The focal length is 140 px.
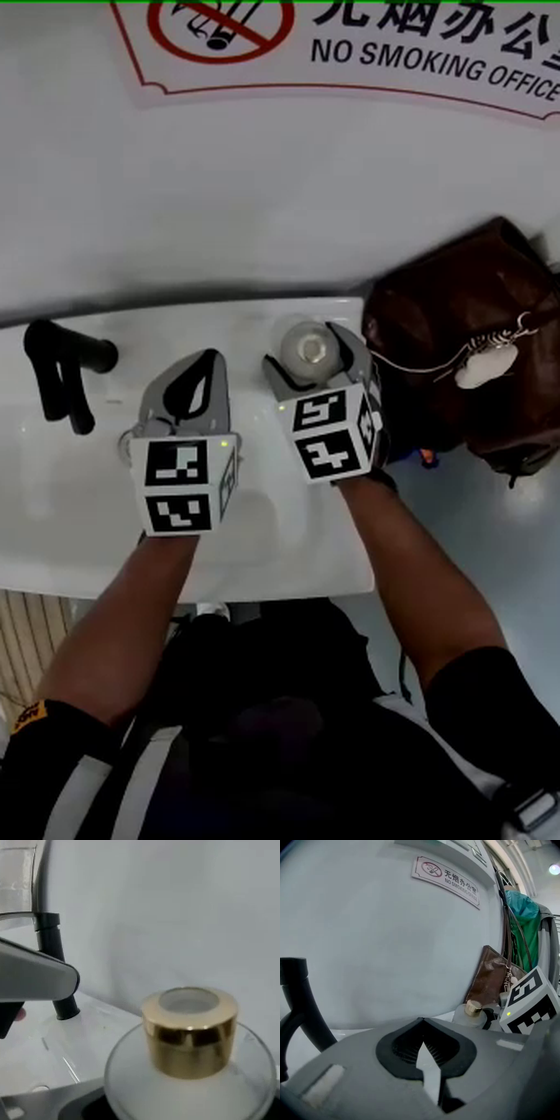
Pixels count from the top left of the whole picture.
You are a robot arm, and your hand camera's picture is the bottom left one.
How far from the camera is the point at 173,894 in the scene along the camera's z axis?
0.484ft

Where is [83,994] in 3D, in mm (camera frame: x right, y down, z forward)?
(-144, 34, 375)

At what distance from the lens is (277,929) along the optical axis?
0.256 feet

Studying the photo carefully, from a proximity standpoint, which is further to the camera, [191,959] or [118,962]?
[118,962]

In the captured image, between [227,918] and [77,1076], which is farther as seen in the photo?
[77,1076]

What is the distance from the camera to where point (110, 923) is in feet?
0.805

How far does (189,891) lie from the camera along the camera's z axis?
133 millimetres

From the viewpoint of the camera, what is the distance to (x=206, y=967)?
0.134m

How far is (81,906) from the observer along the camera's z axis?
0.324 metres

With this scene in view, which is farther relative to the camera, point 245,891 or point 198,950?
point 198,950

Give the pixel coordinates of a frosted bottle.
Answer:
(190, 1079)

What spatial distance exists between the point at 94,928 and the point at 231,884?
0.816ft

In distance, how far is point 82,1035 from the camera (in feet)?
0.669

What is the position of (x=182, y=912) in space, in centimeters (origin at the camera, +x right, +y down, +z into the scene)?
(4.0, -7.2, 14.4)

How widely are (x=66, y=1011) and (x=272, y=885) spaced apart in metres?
0.322

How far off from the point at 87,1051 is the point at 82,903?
0.299m

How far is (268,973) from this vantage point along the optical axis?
0.088 m

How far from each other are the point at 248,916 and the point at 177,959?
85 mm
